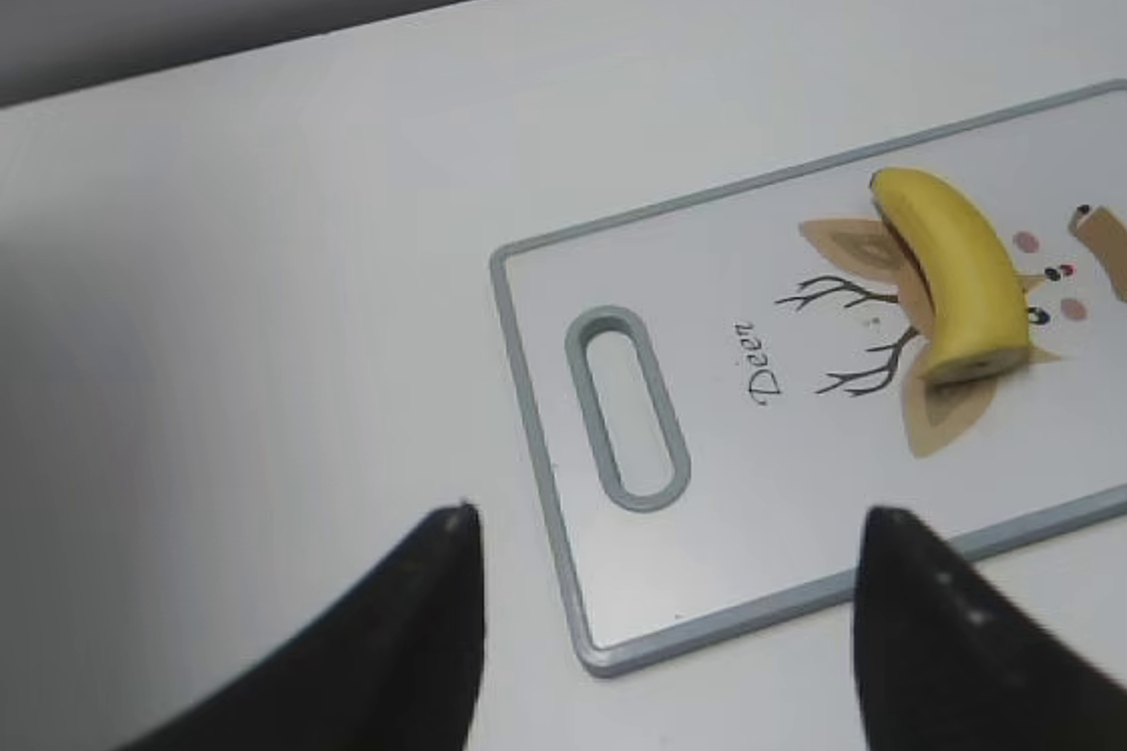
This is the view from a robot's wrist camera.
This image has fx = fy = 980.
(1) The grey loop handle @ [599, 320] width?
Solution: 1.5 in
